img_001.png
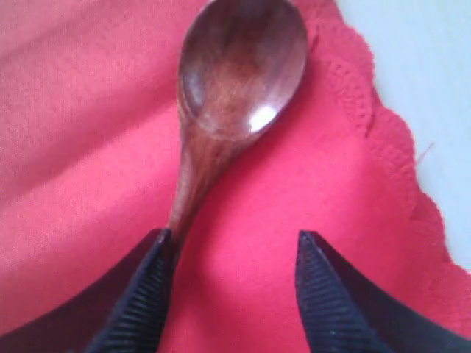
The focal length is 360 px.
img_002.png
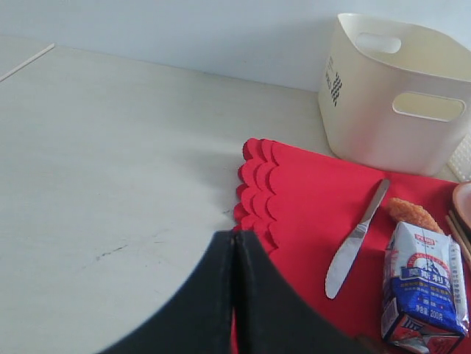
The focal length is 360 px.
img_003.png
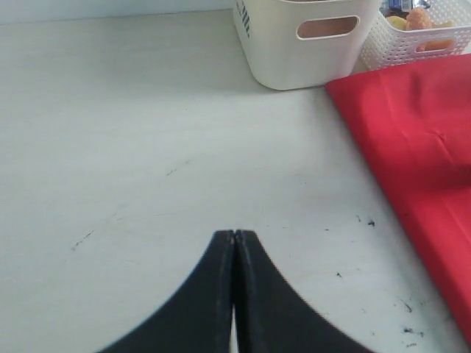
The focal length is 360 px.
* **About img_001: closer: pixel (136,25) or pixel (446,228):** Pixel (136,25)
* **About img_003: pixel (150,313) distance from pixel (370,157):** 11.8 inches
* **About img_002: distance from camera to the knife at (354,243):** 14.3 inches
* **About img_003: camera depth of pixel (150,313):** 13.4 inches
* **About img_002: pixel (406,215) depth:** 15.0 inches
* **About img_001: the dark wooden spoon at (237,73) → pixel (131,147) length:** 1.8 inches
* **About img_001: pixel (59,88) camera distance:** 4.9 inches
